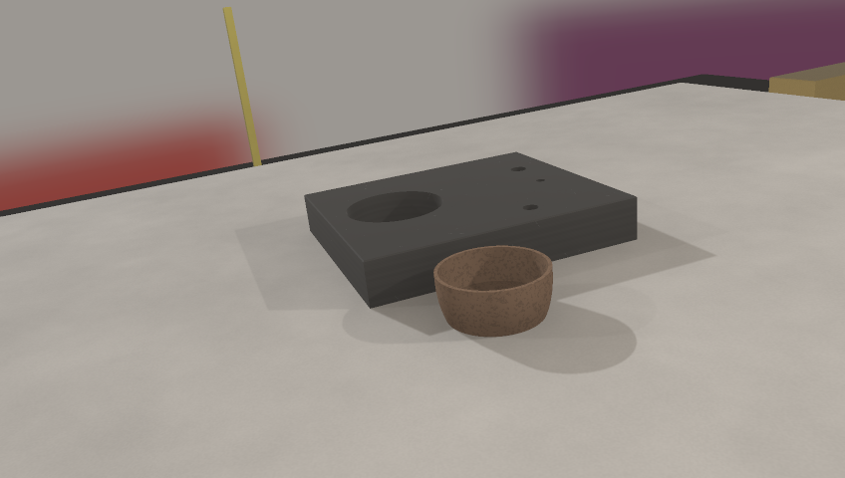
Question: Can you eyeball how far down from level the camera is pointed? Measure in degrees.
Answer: 20 deg

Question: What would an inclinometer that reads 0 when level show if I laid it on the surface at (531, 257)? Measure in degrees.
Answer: 88 deg

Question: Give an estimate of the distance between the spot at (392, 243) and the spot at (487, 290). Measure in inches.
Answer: 1.6 inches

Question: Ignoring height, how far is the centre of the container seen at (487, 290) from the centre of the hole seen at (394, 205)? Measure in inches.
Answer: 3.3 inches

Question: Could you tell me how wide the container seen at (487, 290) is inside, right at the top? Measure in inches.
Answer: 1.5 inches

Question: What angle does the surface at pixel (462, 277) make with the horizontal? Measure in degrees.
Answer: 82 deg

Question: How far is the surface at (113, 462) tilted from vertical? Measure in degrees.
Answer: 90 deg

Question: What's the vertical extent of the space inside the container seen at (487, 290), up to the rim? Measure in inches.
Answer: 0.5 inches

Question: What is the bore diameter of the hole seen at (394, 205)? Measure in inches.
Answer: 1.7 inches

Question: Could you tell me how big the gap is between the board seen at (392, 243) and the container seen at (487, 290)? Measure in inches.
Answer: 0.3 inches

